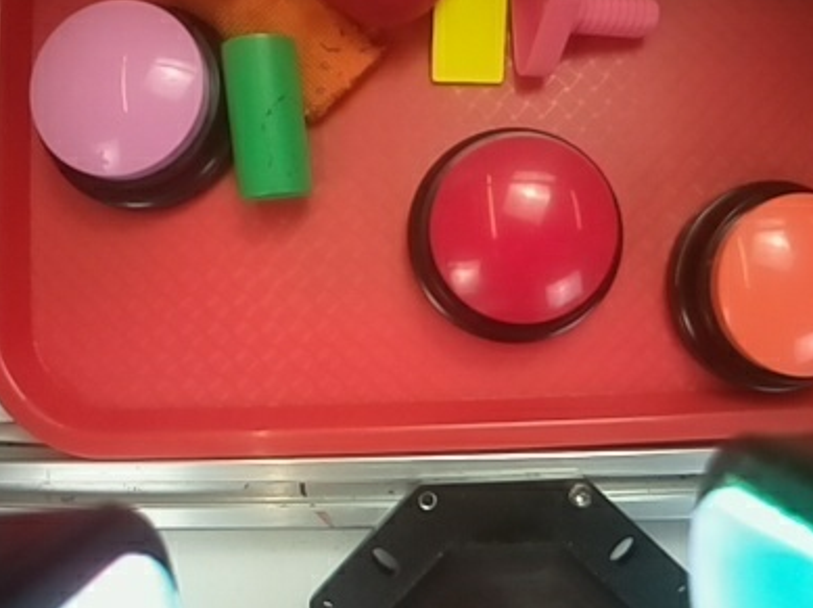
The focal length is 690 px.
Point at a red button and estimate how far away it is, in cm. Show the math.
Position in the image: (517, 232)
Opposite edges: (439, 159), (589, 309)
Span in pixels = sqrt((589 - 439)^2 + (309 - 159)^2) = 212 px
Actual span ≈ 8.1 cm
Depth = focal length * actual span / span in pixels = 690 * 8.1 / 212 = 26.4 cm
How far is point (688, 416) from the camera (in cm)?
27.9
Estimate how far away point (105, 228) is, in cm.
28.4
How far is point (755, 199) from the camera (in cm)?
27.1
